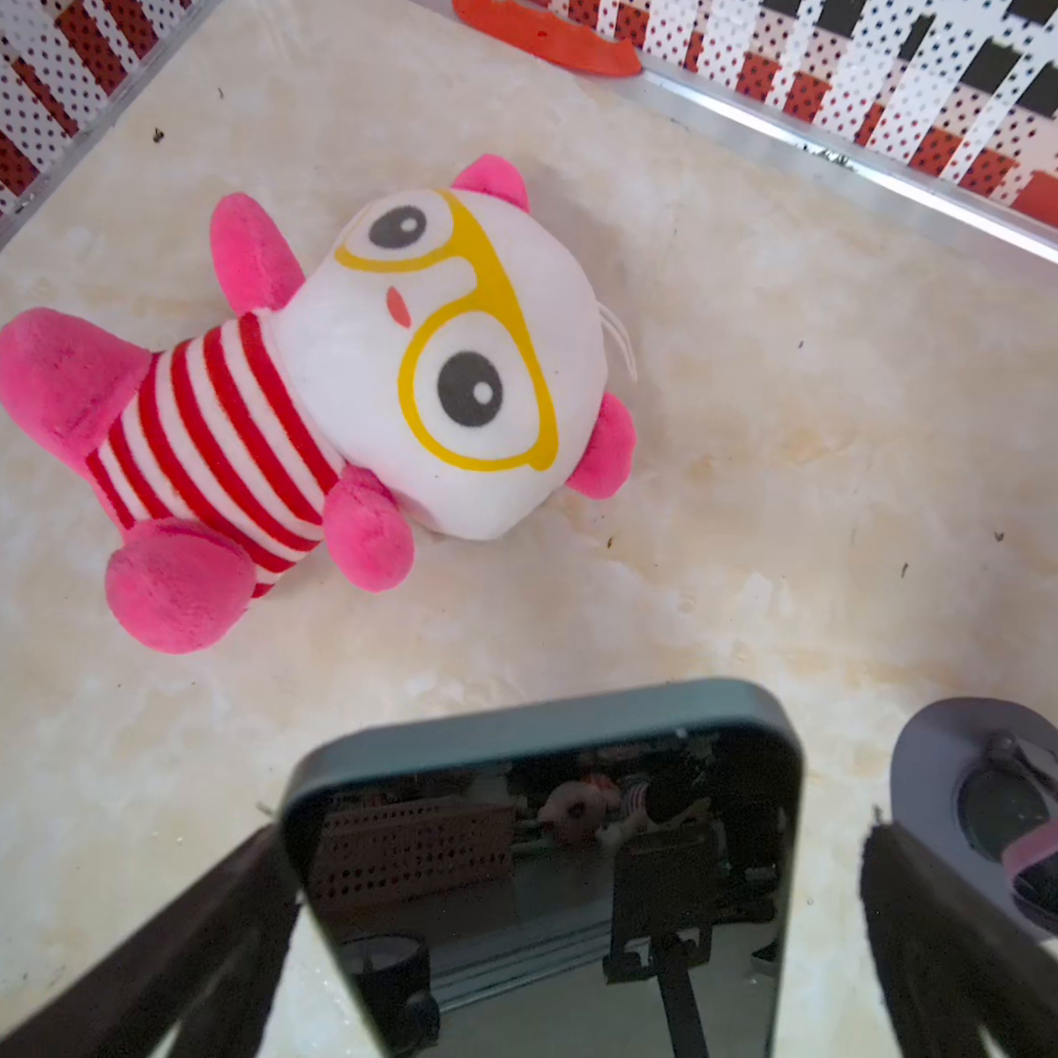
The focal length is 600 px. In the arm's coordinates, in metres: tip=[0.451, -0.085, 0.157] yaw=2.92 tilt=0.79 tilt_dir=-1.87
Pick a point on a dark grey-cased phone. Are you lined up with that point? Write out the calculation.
Dark grey-cased phone: pixel (540, 861)
Going straight down, the gripper lands at: (574, 868)
Offset right in the image ≈ -0.006 m
Offset up in the image ≈ 0.003 m
Image right, in the arm's axes = (cos(yaw), sin(yaw)) = (cos(2.92), sin(2.92)) = (-0.976, 0.220)
Image up, in the arm's axes = (-sin(yaw), cos(yaw)) = (-0.220, -0.976)
Move = offset right * image right + offset up * image up = -0.006 * (-0.976, 0.220) + 0.003 * (-0.220, -0.976) = (0.005, -0.004) m
New position = tip + move = (0.451, -0.085) + (0.005, -0.004) = (0.456, -0.089) m
Distance to move = sqrt(0.005^2 + (-0.004)^2) = 0.006 m
Lined up (within 0.02 m)? 0.006 < 0.02, so yes
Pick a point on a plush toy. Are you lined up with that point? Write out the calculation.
Plush toy: pixel (399, 383)
Going straight down, the gripper lands at: (574, 868)
Offset right in the image ≈ -0.049 m
Offset up in the image ≈ 0.118 m
Image right, in the arm's axes = (cos(yaw), sin(yaw)) = (cos(2.92), sin(2.92)) = (-0.976, 0.220)
Image up, in the arm's axes = (-sin(yaw), cos(yaw)) = (-0.220, -0.976)
Move = offset right * image right + offset up * image up = -0.049 * (-0.976, 0.220) + 0.118 * (-0.220, -0.976) = (0.022, -0.126) m
New position = tip + move = (0.451, -0.085) + (0.022, -0.126) = (0.473, -0.211) m
Distance to move = sqrt(0.022^2 + (-0.126)^2) = 0.128 m
Lined up (within 0.02 m)? 0.128 >= 0.02, so no
